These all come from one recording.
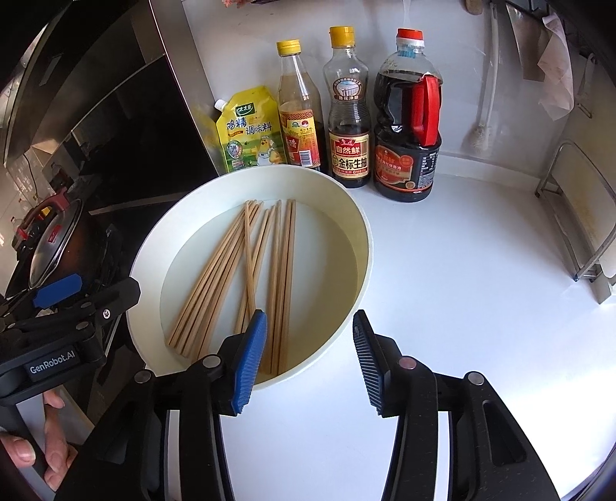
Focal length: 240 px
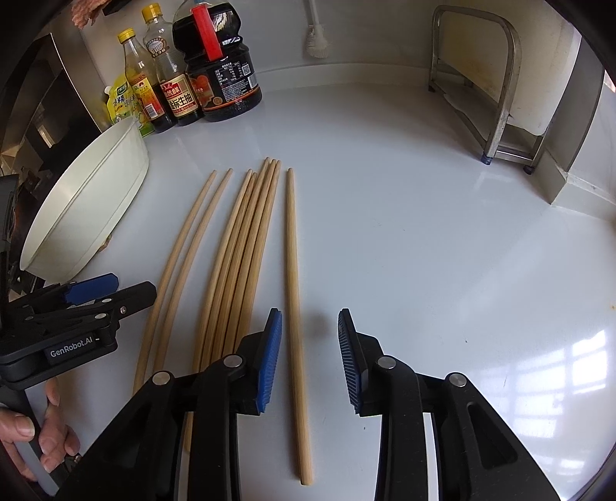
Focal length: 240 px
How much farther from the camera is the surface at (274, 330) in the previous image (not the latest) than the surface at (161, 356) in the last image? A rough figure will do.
96 mm.

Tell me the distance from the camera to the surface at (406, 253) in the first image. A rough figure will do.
290 mm.

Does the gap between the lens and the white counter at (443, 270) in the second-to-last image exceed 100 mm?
Yes.

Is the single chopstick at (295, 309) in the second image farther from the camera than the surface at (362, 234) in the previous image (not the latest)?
No.

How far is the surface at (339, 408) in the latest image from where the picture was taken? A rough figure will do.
111 mm.

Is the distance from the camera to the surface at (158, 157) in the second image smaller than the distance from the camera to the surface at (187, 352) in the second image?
No.

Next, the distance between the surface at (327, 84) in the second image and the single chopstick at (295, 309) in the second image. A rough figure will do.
372 mm.

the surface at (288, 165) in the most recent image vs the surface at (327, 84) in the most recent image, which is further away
The surface at (327, 84) in the most recent image.

